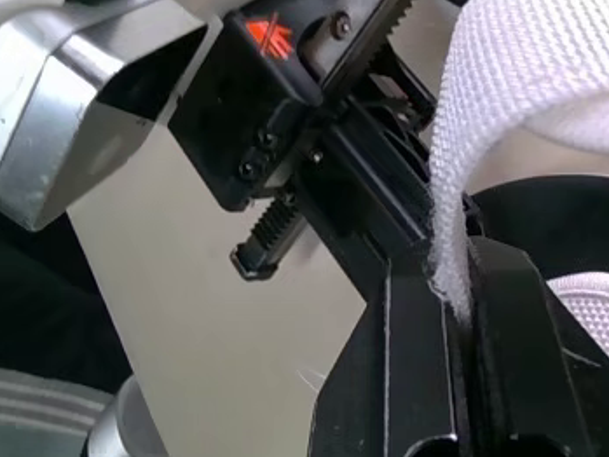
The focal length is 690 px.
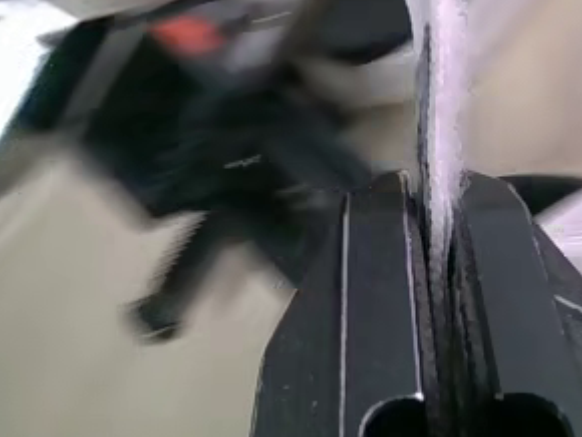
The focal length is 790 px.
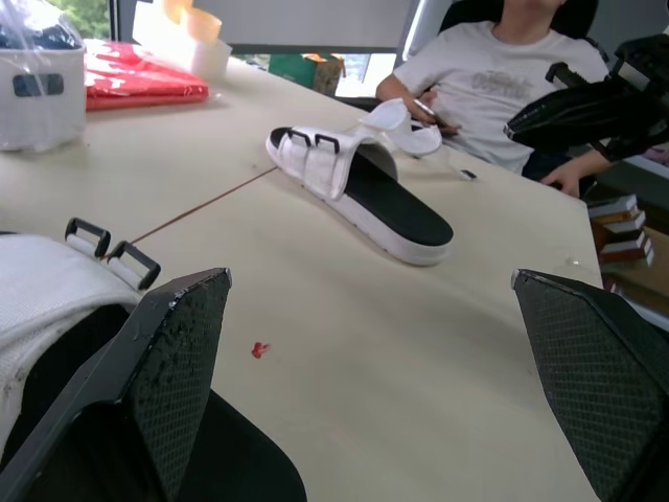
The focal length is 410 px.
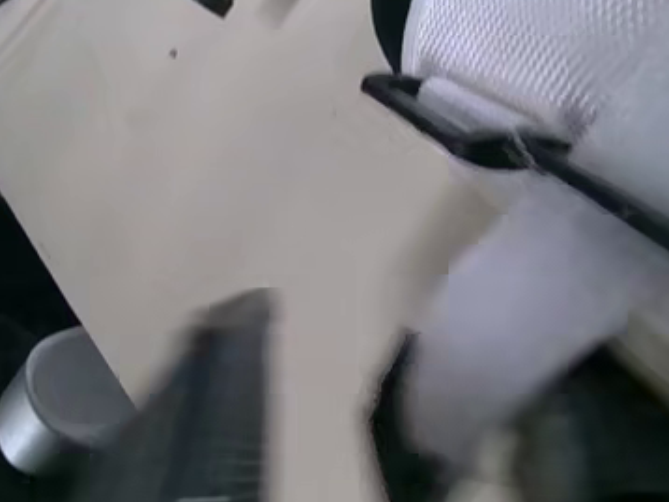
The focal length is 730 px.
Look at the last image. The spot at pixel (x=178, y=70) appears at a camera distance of 23.7 centimetres.
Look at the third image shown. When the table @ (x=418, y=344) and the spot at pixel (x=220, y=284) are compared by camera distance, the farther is the table @ (x=418, y=344).
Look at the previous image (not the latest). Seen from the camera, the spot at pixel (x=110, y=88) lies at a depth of 48.9 centimetres.
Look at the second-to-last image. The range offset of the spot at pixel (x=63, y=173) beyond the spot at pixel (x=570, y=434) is 29.4 centimetres.
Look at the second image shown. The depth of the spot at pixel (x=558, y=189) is 18.9 centimetres.
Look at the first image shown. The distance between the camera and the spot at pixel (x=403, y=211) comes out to 14.3 centimetres.
